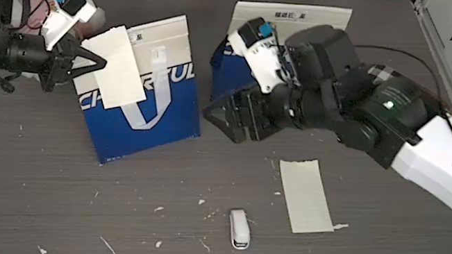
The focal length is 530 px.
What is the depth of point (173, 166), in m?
0.956
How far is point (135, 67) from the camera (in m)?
0.829
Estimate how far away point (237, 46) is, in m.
0.687
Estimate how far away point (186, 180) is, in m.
0.941
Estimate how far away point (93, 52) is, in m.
0.809
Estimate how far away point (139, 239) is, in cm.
87.3
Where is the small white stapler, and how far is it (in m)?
(241, 236), 0.847 m
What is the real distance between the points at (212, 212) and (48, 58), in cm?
39.9
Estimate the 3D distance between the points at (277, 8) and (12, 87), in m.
0.439
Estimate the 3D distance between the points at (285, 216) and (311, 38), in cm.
46.6
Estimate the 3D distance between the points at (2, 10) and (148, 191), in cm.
41.2
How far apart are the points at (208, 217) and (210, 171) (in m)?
0.085
